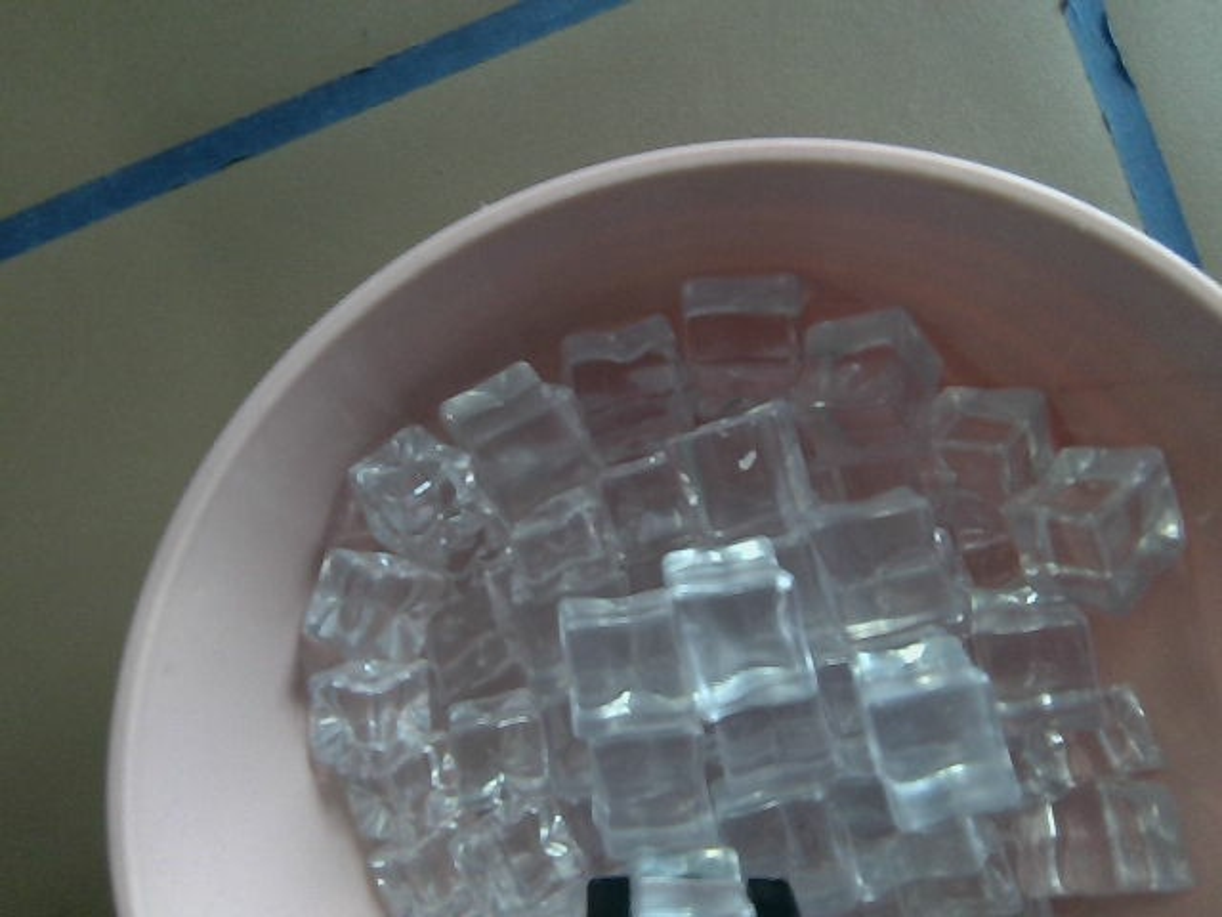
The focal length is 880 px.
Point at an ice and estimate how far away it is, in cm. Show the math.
Pixel: (1096, 530)
Opposite edges: (1072, 448), (1125, 610)
Span in pixels = √((1125 - 1072)² + (610 - 448)²) = 170 px
True span ≈ 3.1 cm
Depth = focal length · true span / span in pixels = 880 · 3.1 / 170 = 16.0 cm
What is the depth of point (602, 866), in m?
0.175
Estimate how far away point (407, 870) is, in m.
0.181
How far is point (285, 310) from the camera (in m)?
0.227
